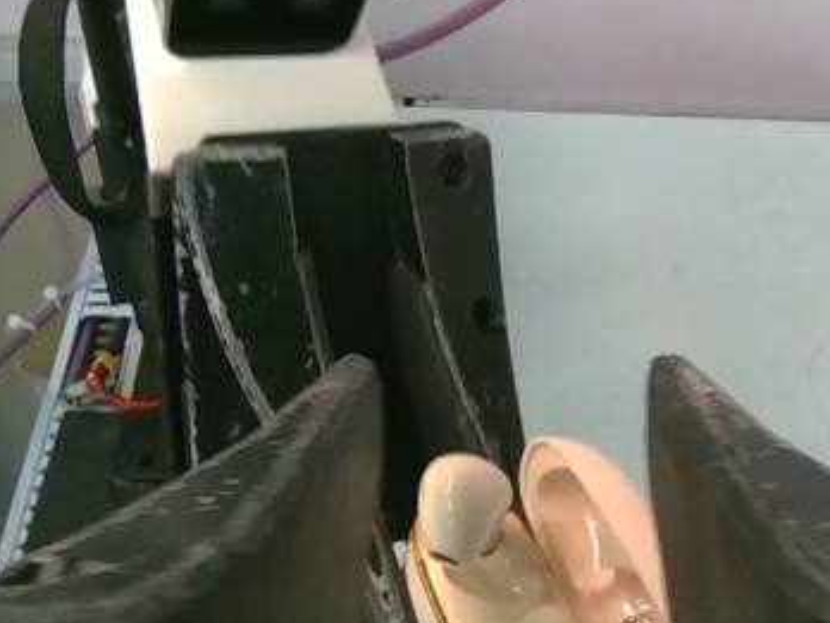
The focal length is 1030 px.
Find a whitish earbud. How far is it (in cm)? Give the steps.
Pixel: (466, 490)
Edge pixels: (465, 454), (465, 564)
Size in pixels = 564 - 454 = 110 px
Physical size ≈ 1.8 cm
Distance from the camera = focal length * physical size / size in pixels = 1030 * 1.8 / 110 = 16.9 cm
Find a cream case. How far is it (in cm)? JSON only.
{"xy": [537, 588], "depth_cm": 17.2}
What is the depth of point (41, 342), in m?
0.599
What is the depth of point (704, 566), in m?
0.104
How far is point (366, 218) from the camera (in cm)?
22.9
